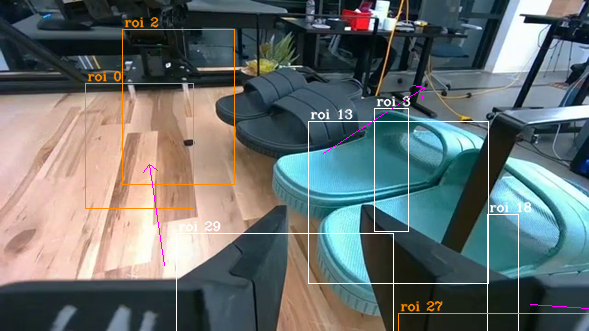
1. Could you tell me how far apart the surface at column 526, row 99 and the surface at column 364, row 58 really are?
~201.1 centimetres
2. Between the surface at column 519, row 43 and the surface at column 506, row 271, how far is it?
~577.6 centimetres
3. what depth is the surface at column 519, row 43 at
~454.3 centimetres
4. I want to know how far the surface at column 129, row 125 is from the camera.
~48.7 centimetres
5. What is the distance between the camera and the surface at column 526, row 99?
~340.5 centimetres
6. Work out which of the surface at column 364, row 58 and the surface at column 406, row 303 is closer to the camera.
The surface at column 406, row 303
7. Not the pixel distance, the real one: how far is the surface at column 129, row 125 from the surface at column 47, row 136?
~10.9 centimetres
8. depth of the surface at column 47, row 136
~43.7 centimetres
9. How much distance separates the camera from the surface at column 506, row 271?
~19.5 centimetres
